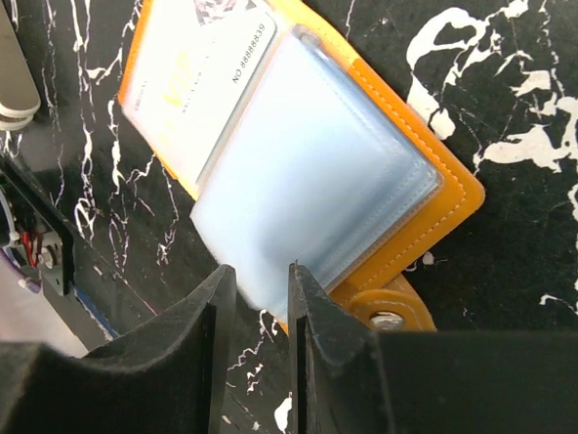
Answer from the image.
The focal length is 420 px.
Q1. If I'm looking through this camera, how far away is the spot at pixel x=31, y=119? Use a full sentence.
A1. The spot at pixel x=31, y=119 is at a depth of 0.31 m.

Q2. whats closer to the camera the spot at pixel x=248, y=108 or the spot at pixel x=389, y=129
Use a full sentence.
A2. Comparing how far the spot at pixel x=248, y=108 and the spot at pixel x=389, y=129 are from the camera, the nearer is the spot at pixel x=389, y=129.

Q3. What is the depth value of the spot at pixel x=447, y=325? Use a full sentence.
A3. The distance between the lens and the spot at pixel x=447, y=325 is 0.14 m.

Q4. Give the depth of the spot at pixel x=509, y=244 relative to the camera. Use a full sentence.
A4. The camera sees the spot at pixel x=509, y=244 at a depth of 0.12 m.

